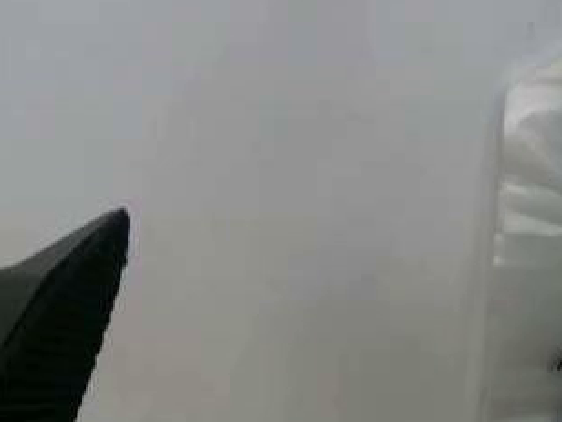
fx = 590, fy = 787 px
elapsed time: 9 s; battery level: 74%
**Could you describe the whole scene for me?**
Most of the view is a plain, hazy grey surface that turns slightly beige lower down. A dark pointed finger with a ridged edge pokes in from the left. On the right there is a whitish, glossy thing that looks wrinkled or folded, partly cut off by the frame.

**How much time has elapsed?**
9 seconds

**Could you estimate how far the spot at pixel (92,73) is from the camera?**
approximately 51.4 centimeters

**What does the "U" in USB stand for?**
Universal

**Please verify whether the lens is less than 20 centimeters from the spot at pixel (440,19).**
no

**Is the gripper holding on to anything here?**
No, I can't see it holding anything.

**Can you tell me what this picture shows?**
It shows a dark, ridged gripper finger in front of a plain, blurry greyish surface, with something pale and shiny along the right edge.

